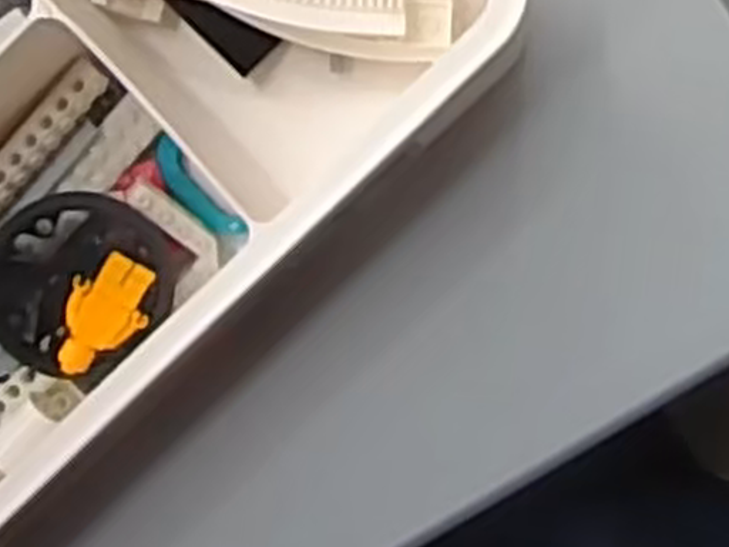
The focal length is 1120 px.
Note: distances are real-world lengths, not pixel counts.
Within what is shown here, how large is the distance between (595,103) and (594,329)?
0.076 metres

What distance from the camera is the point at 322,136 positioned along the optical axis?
0.379 metres

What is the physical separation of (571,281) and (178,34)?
159 mm

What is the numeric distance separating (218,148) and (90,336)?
0.249ft

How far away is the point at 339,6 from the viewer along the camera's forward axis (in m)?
0.353

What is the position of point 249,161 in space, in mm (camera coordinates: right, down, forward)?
(-39, -38, 382)

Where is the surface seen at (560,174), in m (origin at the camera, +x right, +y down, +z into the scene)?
(0.066, -0.033, 0.377)

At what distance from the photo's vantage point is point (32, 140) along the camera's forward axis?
36.4cm

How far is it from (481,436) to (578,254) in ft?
0.232

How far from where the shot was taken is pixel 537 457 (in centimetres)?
38.4

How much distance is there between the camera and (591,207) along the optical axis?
37.5cm

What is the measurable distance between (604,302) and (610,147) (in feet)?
0.170

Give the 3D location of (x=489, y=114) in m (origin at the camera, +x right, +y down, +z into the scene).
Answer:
(0.042, -0.054, 0.379)

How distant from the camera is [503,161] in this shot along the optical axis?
0.380 m

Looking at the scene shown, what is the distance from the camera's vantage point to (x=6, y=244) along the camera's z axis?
358 millimetres

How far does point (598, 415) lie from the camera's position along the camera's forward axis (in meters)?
0.378

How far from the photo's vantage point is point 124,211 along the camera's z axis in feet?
1.190
